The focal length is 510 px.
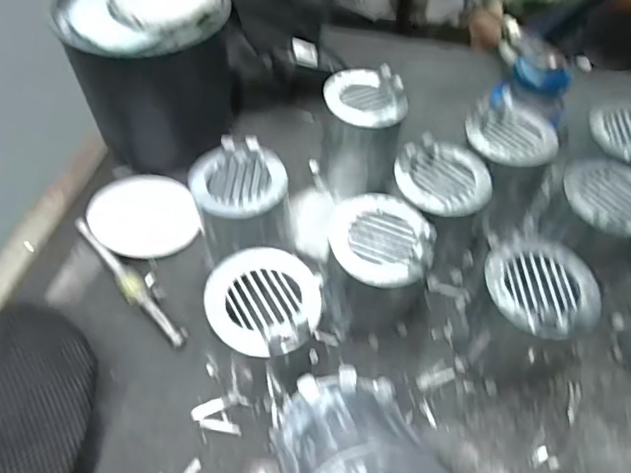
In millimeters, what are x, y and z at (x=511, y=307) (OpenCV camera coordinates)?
(152, 55, 401)

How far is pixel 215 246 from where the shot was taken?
47.7 centimetres

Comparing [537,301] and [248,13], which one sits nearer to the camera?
[537,301]

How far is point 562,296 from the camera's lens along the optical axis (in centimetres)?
41.2

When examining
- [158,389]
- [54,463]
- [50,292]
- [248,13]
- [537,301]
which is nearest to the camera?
[54,463]

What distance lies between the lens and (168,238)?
566 millimetres

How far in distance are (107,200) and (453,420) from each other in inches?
17.14

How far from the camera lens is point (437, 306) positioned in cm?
52.6

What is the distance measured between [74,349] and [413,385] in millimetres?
300

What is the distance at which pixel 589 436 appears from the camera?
0.457 meters

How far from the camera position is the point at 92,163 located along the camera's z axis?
25.10 inches

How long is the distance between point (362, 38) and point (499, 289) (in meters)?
0.606

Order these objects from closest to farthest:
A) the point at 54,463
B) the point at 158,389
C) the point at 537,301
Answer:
the point at 54,463 < the point at 537,301 < the point at 158,389

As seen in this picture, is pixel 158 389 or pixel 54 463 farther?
pixel 158 389

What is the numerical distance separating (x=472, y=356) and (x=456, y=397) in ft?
0.137

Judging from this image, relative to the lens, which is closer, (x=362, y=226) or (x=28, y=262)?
(x=362, y=226)

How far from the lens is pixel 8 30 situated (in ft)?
4.051

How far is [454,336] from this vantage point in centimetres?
50.5

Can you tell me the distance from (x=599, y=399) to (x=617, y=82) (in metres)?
0.570

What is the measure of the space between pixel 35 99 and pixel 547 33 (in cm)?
122.0

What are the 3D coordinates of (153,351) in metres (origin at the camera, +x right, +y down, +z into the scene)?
(-0.151, 0.107, 0.473)

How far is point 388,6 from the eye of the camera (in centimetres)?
224.1

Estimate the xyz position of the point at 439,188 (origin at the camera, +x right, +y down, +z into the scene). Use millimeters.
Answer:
(115, -45, 478)
